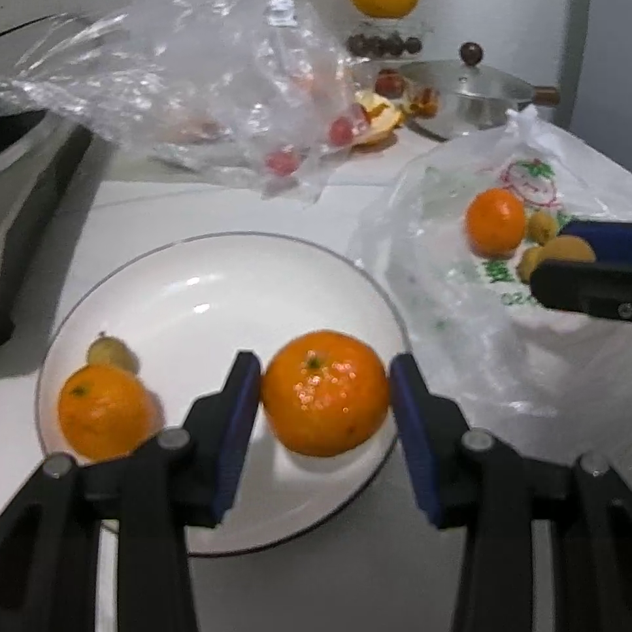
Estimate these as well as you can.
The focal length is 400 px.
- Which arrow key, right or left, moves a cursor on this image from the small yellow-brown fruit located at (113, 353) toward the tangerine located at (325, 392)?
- Right.
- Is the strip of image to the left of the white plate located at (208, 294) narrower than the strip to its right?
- Yes.
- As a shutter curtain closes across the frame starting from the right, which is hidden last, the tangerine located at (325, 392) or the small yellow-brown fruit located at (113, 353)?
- The small yellow-brown fruit.
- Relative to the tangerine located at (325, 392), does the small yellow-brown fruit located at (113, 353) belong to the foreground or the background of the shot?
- The background.
